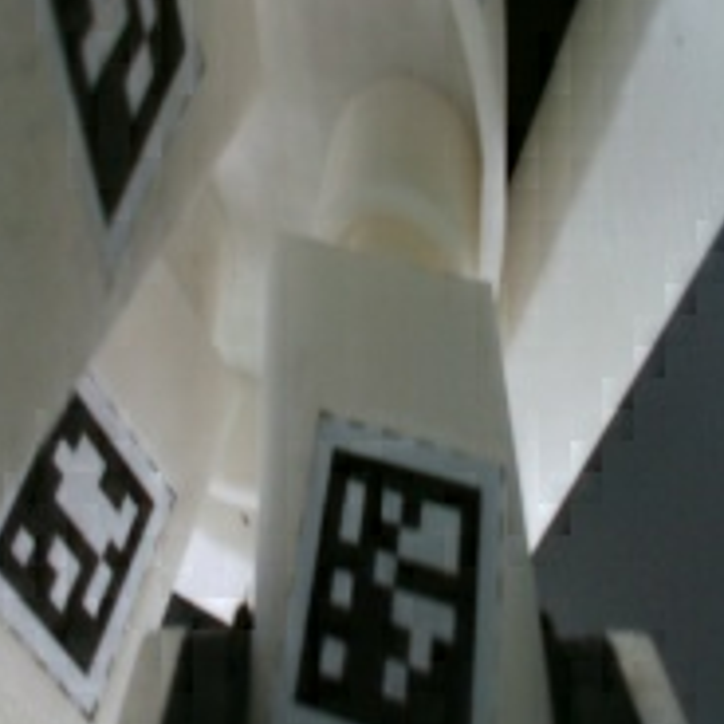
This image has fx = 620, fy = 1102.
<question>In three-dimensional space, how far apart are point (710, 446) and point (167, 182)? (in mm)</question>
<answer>That's roughly 138 mm.</answer>
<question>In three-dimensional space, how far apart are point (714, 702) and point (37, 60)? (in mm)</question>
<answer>That's roughly 214 mm.</answer>
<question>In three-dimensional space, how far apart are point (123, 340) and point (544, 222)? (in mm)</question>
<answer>That's roughly 77 mm.</answer>
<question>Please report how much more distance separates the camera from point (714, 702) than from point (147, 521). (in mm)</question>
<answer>Roughly 80 mm.</answer>
